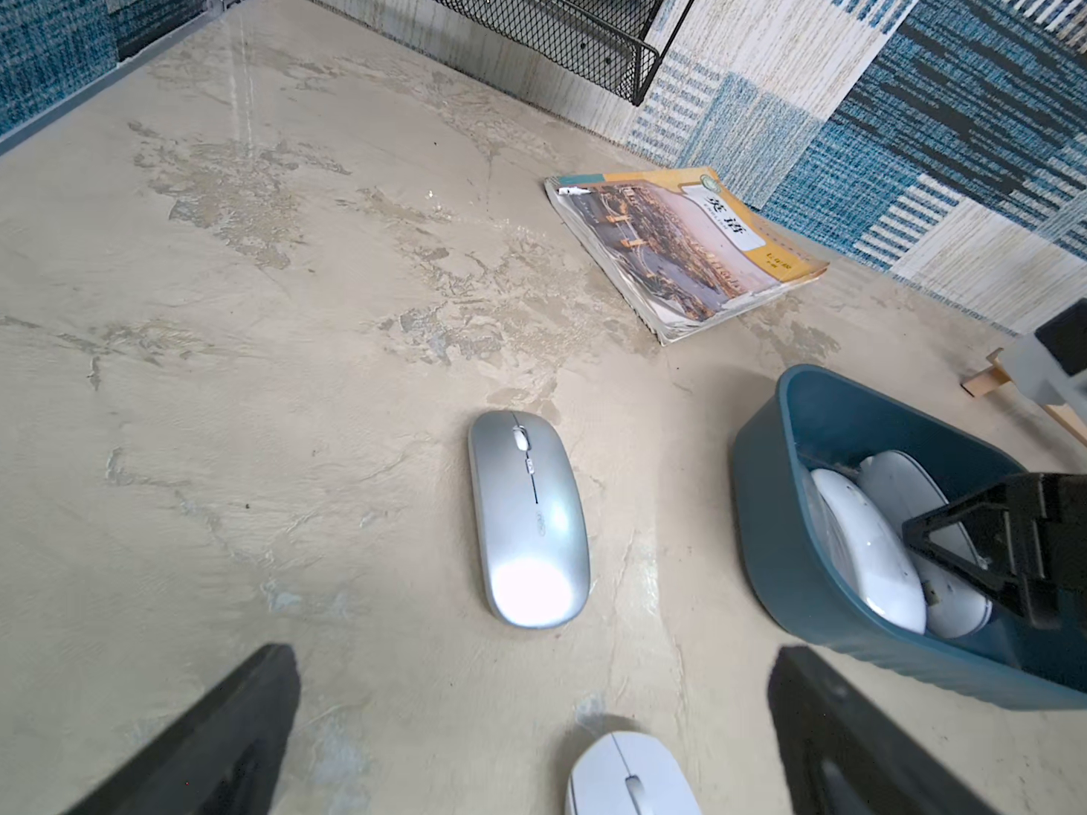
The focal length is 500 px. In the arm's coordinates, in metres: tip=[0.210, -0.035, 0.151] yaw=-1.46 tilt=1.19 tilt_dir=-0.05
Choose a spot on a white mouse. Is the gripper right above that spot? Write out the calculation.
White mouse: pixel (630, 802)
Going straight down, the gripper lands at: (408, 750)
Offset right in the image ~ 0.083 m
Offset up in the image ~ -0.015 m
Image right, in the arm's axes = (cos(yaw), sin(yaw)) = (cos(-1.46), sin(-1.46)) = (0.111, -0.994)
Image up, in the arm's axes = (-sin(yaw), cos(yaw)) = (0.994, 0.111)
Move = offset right * image right + offset up * image up = 0.083 * (0.111, -0.994) + (-0.015) * (0.994, 0.111) = (-0.006, -0.084) m
Goal = tip + move = (0.210, -0.035) + (-0.006, -0.084) = (0.204, -0.119) m
Length of the move = sqrt((-0.006)**2 + (-0.084)**2) = 0.084 m
Lined up (within 0.02 m)? 0.084 >= 0.02, so no
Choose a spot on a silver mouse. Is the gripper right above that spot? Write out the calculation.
Silver mouse: pixel (526, 489)
Going straight down, the gripper lands at: (408, 750)
Offset right in the image ~ 0.037 m
Offset up in the image ~ 0.099 m
Image right, in the arm's axes = (cos(yaw), sin(yaw)) = (cos(-1.46), sin(-1.46)) = (0.111, -0.994)
Image up, in the arm's axes = (-sin(yaw), cos(yaw)) = (0.994, 0.111)
Move = offset right * image right + offset up * image up = 0.037 * (0.111, -0.994) + 0.099 * (0.994, 0.111) = (0.103, -0.026) m
Goal = tip + move = (0.210, -0.035) + (0.103, -0.026) = (0.313, -0.061) m
Length of the move = sqrt(0.103**2 + (-0.026)**2) = 0.106 m
Lined up (within 0.02 m)? 0.106 >= 0.02, so no
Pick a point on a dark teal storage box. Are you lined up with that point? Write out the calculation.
Dark teal storage box: pixel (828, 422)
Going straight down, the gripper lands at: (408, 750)
Offset right in the image ~ 0.254 m
Offset up in the image ~ 0.182 m
Image right, in the arm's axes = (cos(yaw), sin(yaw)) = (cos(-1.46), sin(-1.46)) = (0.111, -0.994)
Image up, in the arm's axes = (-sin(yaw), cos(yaw)) = (0.994, 0.111)
Move = offset right * image right + offset up * image up = 0.254 * (0.111, -0.994) + 0.182 * (0.994, 0.111) = (0.209, -0.232) m
Goal = tip + move = (0.210, -0.035) + (0.209, -0.232) = (0.419, -0.267) m
Length of the move = sqrt(0.209**2 + (-0.232)**2) = 0.312 m
Lined up (within 0.02 m)? 0.312 >= 0.02, so no
